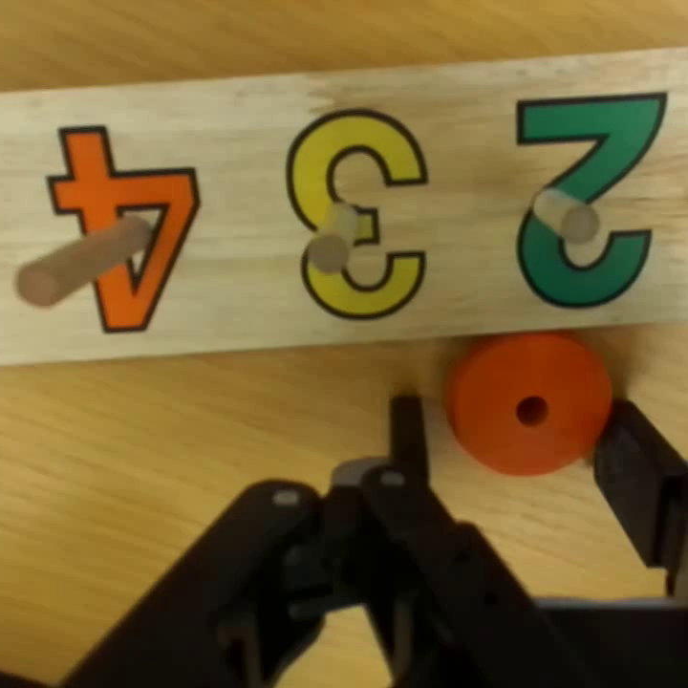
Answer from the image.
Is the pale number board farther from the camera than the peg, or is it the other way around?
pale number board
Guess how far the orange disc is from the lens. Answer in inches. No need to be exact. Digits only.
6
